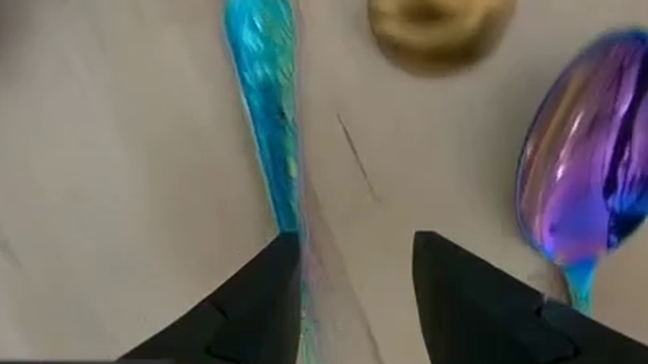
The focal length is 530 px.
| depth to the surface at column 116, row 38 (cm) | 13.9 |
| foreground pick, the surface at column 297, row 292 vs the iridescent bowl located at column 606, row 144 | surface at column 297, row 292 |
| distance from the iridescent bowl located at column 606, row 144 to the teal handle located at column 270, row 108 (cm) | 8.4 |
